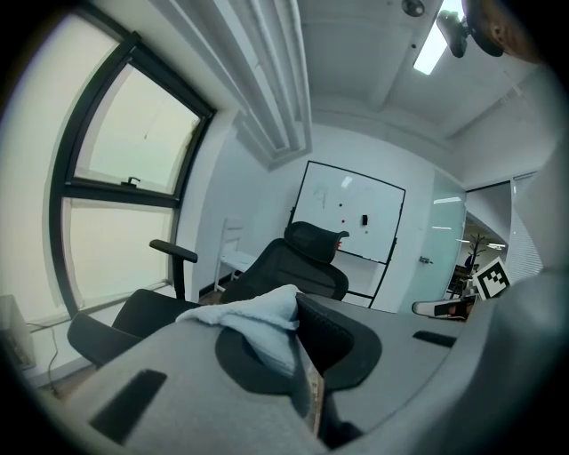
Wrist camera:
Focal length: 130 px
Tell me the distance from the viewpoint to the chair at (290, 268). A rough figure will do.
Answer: 2 ft
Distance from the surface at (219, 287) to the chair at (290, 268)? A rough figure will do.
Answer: 4 ft
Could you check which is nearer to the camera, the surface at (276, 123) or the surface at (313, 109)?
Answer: the surface at (276, 123)
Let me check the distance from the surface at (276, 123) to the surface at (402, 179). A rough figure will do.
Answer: 6 ft
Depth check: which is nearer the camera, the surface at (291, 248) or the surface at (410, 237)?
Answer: the surface at (291, 248)
